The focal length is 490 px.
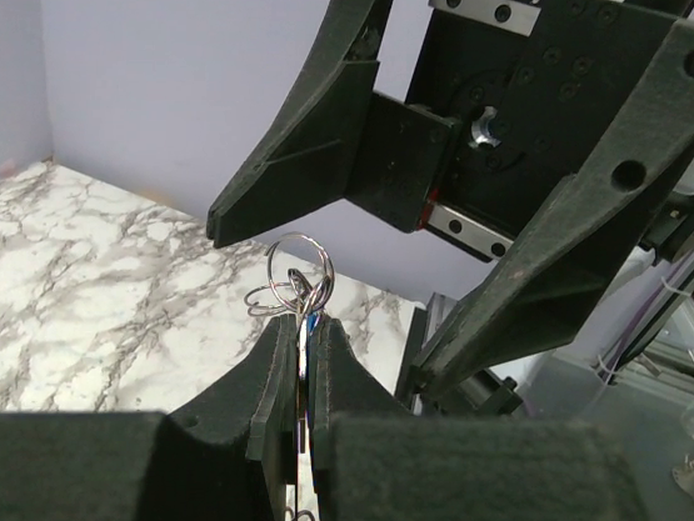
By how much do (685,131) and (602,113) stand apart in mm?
35

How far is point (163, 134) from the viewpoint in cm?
81.8

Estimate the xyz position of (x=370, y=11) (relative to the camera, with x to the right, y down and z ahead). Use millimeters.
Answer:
(8, -88, 174)

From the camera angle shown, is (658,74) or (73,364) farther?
(73,364)

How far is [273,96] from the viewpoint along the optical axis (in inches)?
29.22

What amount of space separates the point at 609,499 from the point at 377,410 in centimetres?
4.9

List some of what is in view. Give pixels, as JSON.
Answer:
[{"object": "keyring", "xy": [299, 236]}]

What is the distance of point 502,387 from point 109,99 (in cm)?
75.2

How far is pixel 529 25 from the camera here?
0.551 ft

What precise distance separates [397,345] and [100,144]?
62.5 centimetres

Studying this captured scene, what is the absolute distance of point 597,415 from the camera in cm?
72.4

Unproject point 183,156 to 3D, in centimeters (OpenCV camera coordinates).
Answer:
(-28.1, -17.8, 83.1)

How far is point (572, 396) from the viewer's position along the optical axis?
2.433ft

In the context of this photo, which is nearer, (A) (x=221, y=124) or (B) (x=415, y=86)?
(B) (x=415, y=86)

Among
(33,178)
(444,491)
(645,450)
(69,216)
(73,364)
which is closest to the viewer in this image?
(444,491)

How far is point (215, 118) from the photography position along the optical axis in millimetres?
780

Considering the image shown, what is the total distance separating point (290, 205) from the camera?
191 mm

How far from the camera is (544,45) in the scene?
16.2 centimetres
